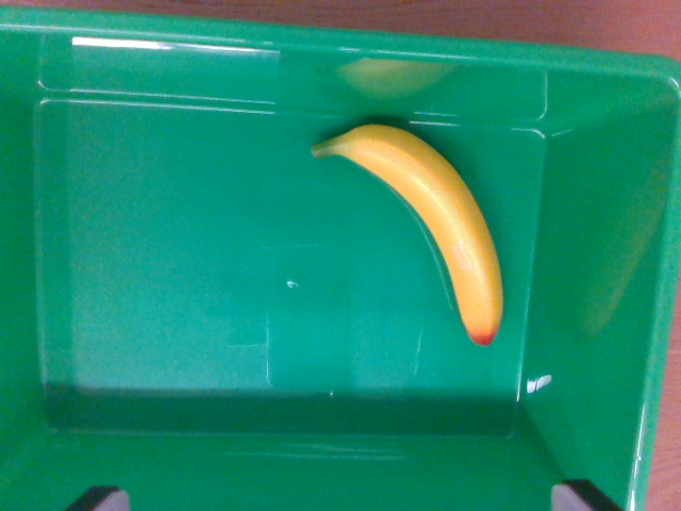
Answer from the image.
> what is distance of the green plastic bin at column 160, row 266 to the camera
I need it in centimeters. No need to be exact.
roughly 45 centimeters
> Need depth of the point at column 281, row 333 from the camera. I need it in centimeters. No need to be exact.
roughly 47 centimeters
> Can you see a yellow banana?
yes
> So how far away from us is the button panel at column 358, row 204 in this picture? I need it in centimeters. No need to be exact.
button panel not found
